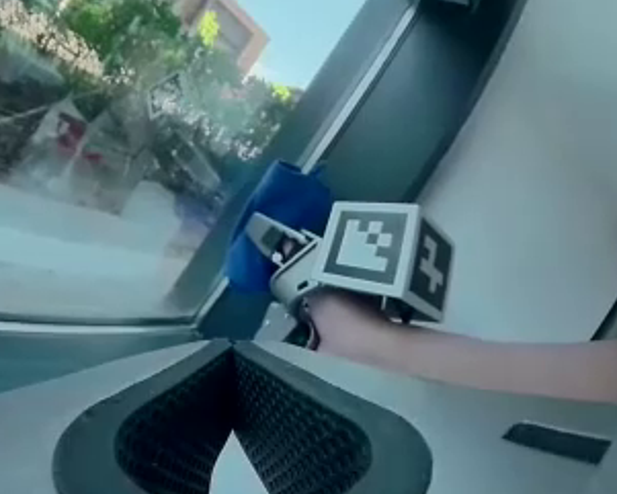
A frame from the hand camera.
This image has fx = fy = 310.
* **depth excess of the cloth @ column 283, row 193 over point column 126, row 23:** 12.7 cm
* **estimated 3D distance, the cloth @ column 283, row 193 to point column 222, row 54:** 16.7 cm
* **point column 298, row 296 observed depth:** 23.7 cm
